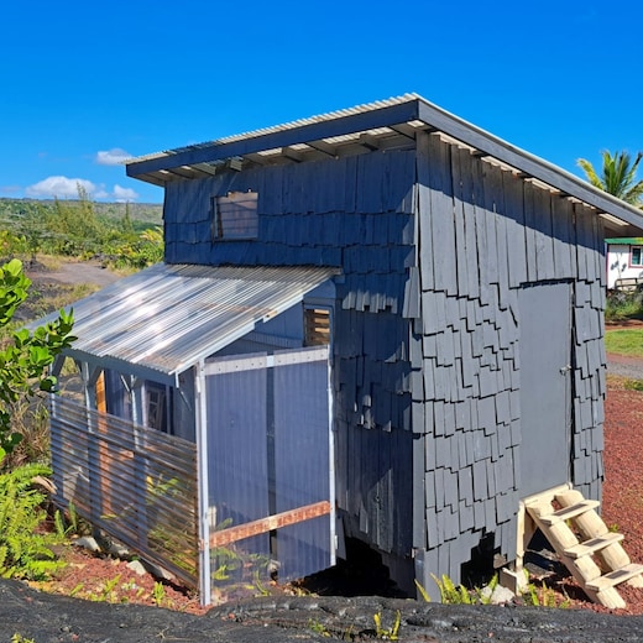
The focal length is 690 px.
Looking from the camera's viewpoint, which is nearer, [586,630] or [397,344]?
[586,630]

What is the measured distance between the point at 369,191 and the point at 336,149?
61cm

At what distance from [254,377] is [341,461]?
49.2 inches

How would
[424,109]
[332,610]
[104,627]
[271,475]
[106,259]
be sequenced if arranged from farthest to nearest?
[106,259]
[271,475]
[424,109]
[332,610]
[104,627]

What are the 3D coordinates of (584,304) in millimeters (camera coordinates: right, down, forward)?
(2797, -179, 7232)

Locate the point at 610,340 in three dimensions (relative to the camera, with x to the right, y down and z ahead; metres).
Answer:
(8.47, 0.56, 19.90)

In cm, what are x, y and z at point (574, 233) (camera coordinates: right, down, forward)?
(261, -91, 703)

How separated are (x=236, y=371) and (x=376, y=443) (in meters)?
1.43

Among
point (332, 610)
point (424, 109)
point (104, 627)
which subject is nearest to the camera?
point (104, 627)

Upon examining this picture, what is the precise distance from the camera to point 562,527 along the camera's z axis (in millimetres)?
6460

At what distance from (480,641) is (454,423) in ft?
8.29

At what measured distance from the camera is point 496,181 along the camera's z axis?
6.29 meters

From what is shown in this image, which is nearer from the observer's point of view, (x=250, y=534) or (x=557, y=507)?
(x=250, y=534)

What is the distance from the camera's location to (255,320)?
5824 millimetres

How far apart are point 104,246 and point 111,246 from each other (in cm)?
59

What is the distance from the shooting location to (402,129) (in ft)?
18.5

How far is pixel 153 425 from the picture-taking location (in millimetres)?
8464

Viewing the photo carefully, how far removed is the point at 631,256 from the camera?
29.6m

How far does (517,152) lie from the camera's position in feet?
19.6

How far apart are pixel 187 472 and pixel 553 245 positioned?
413 centimetres

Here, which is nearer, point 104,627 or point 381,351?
point 104,627

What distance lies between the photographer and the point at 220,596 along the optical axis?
575cm

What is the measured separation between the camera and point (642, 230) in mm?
7233
